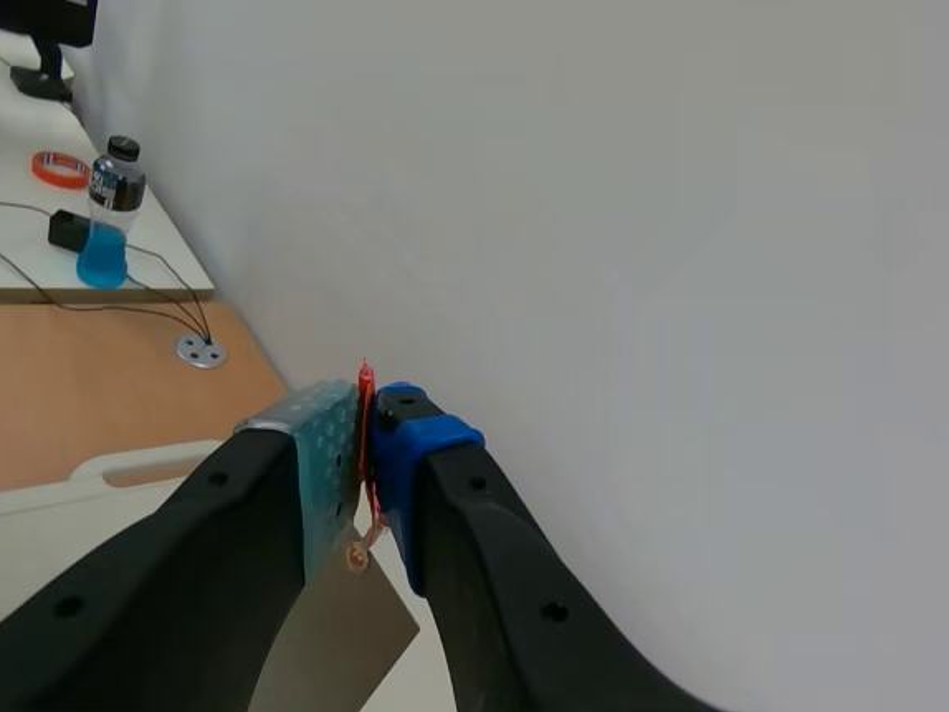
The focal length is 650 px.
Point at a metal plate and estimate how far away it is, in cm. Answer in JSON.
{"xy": [194, 351], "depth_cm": 96.8}
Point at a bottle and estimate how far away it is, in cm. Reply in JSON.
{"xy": [116, 182], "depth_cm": 87.4}
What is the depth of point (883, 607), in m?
0.48
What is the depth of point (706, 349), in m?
0.55
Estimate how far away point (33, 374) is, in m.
0.81
